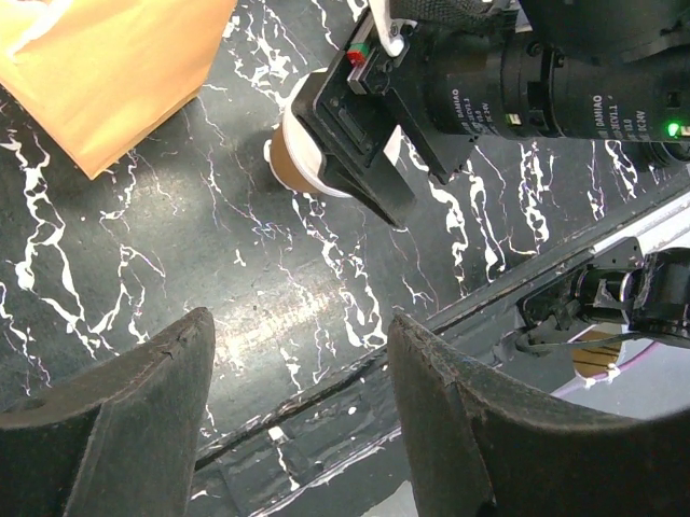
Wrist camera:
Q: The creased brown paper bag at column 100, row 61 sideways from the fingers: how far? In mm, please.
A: 82 to the left
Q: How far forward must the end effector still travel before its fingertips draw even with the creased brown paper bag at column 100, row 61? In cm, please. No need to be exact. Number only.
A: 10
